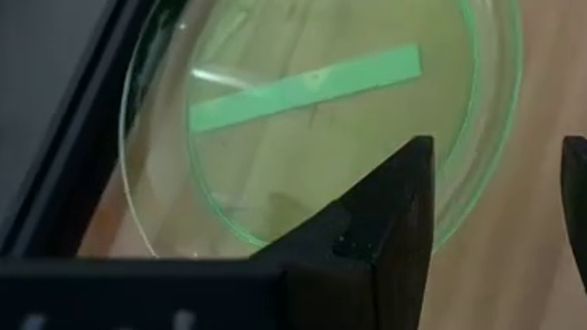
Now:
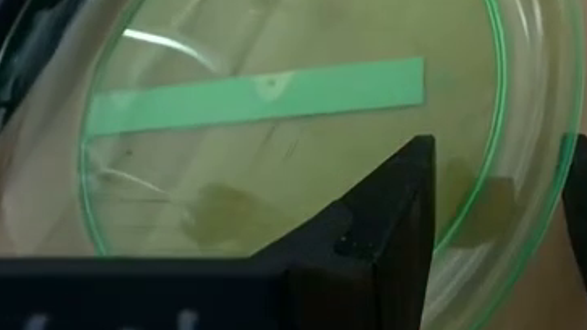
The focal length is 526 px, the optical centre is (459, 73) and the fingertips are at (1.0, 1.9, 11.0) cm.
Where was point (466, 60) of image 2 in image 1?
[446, 40]
